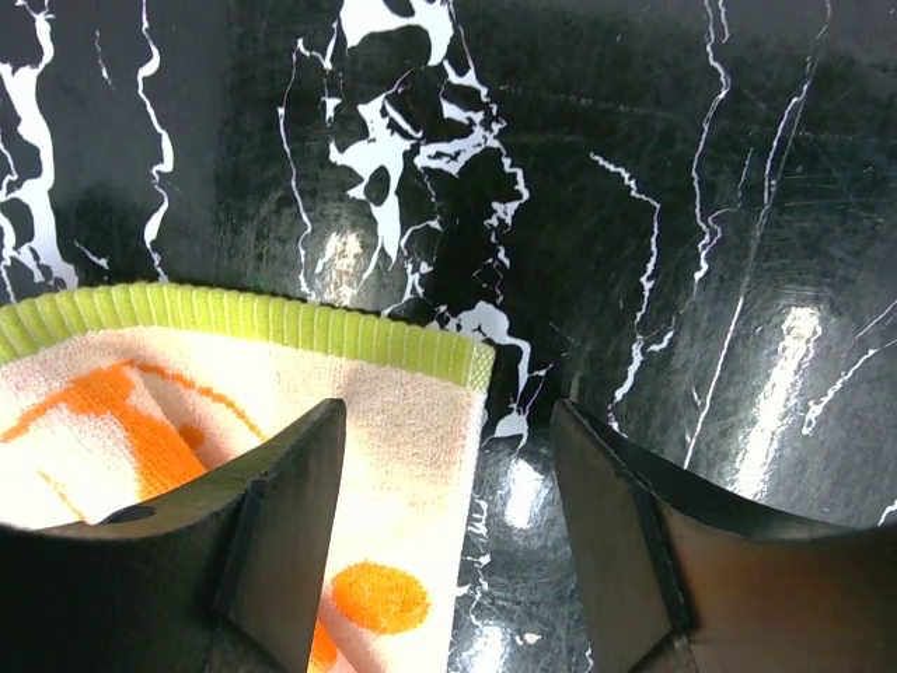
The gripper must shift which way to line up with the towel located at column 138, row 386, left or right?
left
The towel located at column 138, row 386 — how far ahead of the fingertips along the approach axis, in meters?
about 0.007m
